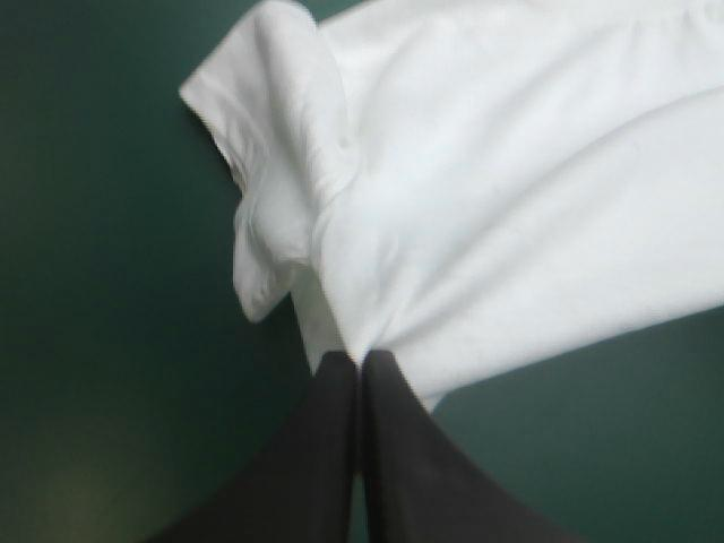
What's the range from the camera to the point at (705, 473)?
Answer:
around 302 millimetres
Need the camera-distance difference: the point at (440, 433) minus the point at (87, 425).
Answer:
around -206 millimetres
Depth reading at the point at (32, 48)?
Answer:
around 323 millimetres
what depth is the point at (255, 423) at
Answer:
around 294 millimetres
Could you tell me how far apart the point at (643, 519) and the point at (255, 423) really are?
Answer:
around 208 millimetres
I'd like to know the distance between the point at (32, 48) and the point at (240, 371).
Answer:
around 219 millimetres
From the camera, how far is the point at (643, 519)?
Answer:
around 294 millimetres
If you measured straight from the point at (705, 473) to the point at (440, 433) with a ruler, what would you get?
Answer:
around 295 millimetres
